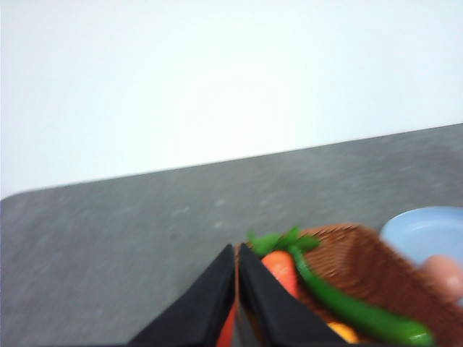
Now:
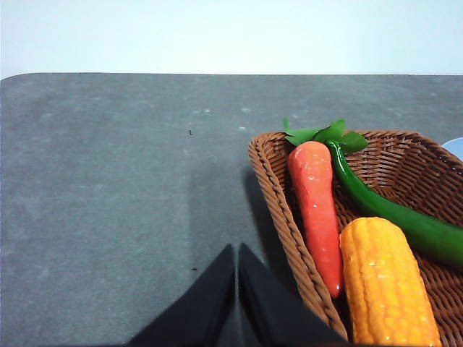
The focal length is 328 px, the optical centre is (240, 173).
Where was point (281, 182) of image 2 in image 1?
hidden
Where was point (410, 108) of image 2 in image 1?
[361, 179]
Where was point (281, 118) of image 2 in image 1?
[251, 208]
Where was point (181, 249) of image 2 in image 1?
out of view
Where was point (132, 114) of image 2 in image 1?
[119, 225]
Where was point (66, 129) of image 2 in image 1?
[61, 252]
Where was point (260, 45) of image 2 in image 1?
[225, 136]
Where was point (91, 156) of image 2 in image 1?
[88, 279]
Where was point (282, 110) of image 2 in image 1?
[252, 197]
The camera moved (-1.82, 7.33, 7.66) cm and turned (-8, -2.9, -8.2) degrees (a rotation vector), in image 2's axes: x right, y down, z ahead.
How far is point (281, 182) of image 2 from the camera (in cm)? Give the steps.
Same point in image 1: hidden, so can't triangulate
Estimated depth ~ 33.7 cm
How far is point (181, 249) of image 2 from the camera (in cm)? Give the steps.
Same point in image 1: out of view, so can't triangulate
Estimated depth ~ 28.6 cm
